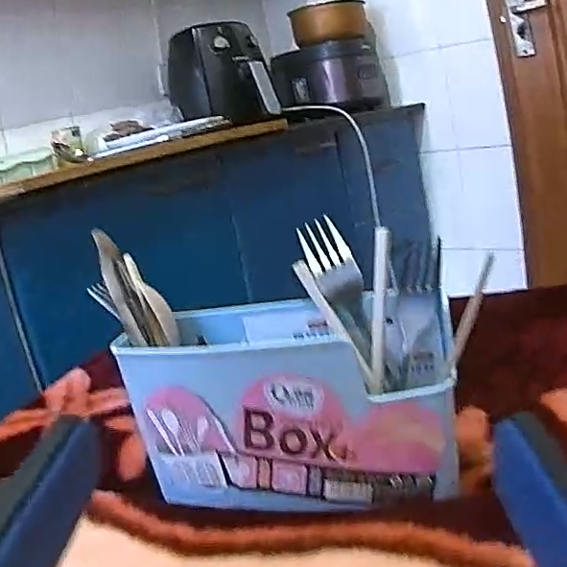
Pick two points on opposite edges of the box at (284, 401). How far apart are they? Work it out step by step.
Physical span ~ 12.5 cm
Endpoints: (279, 303), (290, 510)
Span in the image = sqrt((290 - 279)**2 + (510 - 303)**2) = 207 px
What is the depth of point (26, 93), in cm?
129.3
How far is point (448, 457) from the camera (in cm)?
30.0
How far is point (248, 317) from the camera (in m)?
0.364
